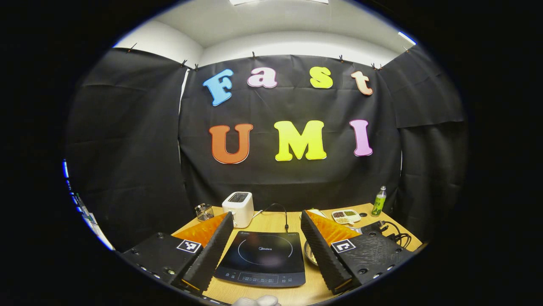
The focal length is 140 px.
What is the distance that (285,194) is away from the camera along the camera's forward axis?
851 millimetres

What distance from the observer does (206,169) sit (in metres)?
0.852

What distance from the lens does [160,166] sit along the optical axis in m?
0.653

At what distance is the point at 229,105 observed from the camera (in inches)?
33.85

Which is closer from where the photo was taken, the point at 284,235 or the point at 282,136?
the point at 284,235

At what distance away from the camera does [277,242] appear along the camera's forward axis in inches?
16.98

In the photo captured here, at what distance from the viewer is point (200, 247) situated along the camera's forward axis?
0.061 meters

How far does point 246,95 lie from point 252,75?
203 millimetres

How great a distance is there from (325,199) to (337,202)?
0.101 m

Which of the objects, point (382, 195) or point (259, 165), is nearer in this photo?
point (382, 195)

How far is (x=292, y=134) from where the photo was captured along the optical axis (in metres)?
0.844

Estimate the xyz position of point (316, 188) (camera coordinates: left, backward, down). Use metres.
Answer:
(-0.302, -0.836, 0.250)

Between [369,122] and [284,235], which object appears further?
[369,122]

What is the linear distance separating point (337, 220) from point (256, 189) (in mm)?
549

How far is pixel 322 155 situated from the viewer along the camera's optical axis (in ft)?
2.733

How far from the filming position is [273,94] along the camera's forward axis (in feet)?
2.778

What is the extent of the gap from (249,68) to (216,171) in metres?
0.916

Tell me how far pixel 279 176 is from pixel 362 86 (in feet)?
3.461

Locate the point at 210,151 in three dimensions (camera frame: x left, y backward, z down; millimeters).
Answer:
(410, -858, -31)

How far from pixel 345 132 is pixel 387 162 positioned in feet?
1.548

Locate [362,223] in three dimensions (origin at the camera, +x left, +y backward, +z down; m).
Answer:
(-0.483, -0.511, 0.407)
